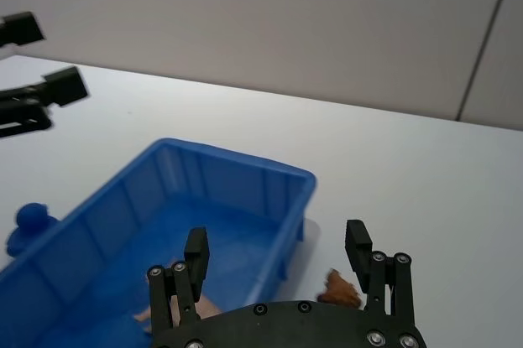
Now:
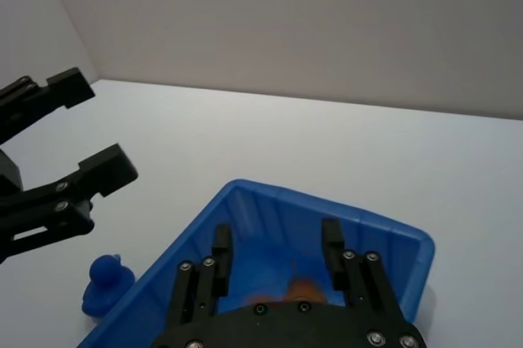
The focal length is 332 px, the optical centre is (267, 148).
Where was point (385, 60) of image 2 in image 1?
[295, 56]
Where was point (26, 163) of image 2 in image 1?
out of view
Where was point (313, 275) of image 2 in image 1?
[227, 218]
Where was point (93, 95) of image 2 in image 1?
[45, 41]
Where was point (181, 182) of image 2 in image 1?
[107, 151]
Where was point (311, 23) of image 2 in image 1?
[234, 17]
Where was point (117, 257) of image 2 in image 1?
[45, 206]
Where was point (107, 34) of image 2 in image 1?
[24, 7]
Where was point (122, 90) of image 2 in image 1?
[40, 68]
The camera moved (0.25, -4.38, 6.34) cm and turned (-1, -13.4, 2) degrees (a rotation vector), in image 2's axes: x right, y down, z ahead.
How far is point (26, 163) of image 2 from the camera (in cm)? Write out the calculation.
In image 1: out of view, so can't triangulate
Estimated depth ~ 57.2 cm
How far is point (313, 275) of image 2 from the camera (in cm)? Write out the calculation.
In image 1: (227, 218)
Lens distortion: small
With the camera's turn undone = (227, 218) rotated by (1, 13.4, -2) degrees = (307, 212)
Disparity in y = 212 - 275 = -63 px
Pixels from centre = 212 - 148 = 64 px
Depth = (focal length * move down - pixels from centre * move ahead) / disparity = (332 * (-4.38) - 64 * 6.34) / (-63) = (-1454.16 - 405.76) / (-63) = -1859.92 / (-63) = 29.5 cm
